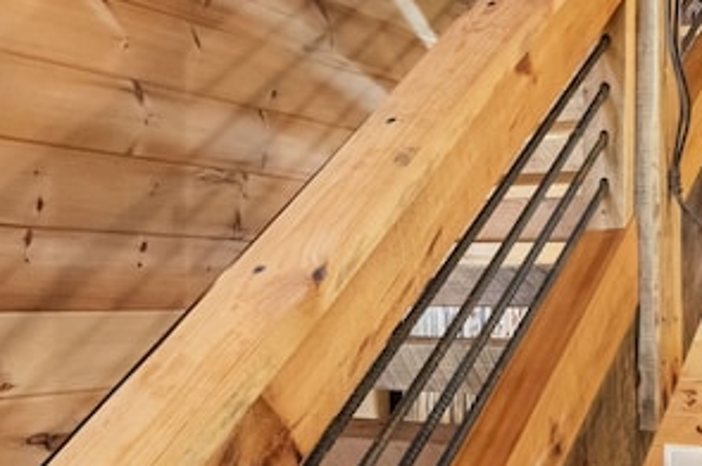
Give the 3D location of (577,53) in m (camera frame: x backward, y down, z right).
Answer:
(-1.44, -0.23, 0.30)

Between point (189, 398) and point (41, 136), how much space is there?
1.36 m

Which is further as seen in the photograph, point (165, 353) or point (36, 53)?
point (36, 53)

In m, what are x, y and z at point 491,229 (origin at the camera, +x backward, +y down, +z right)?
(-2.80, -0.01, 0.35)

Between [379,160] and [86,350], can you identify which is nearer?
[379,160]

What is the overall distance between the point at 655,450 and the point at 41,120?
12.3 feet

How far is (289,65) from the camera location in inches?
107

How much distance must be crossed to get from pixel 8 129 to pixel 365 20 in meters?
1.24

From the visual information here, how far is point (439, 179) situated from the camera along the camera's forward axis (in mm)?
1114

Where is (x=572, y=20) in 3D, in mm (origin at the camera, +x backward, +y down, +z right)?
(-1410, -272, 282)

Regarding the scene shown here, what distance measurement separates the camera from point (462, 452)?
4.57 feet

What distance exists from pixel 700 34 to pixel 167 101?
3.75ft

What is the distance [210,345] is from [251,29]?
5.99 ft

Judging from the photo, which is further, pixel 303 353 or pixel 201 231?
pixel 201 231

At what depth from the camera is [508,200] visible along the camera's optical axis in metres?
2.82

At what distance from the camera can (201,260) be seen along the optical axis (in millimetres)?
2451

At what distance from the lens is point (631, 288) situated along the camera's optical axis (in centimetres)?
170

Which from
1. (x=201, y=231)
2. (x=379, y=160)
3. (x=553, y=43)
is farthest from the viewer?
(x=201, y=231)

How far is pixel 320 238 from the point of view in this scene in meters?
0.97

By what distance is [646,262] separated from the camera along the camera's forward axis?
171 cm

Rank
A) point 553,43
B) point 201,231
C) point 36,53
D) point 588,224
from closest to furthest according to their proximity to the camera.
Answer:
point 553,43, point 588,224, point 36,53, point 201,231

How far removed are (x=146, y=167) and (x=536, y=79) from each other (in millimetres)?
1155

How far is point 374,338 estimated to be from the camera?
3.37 ft
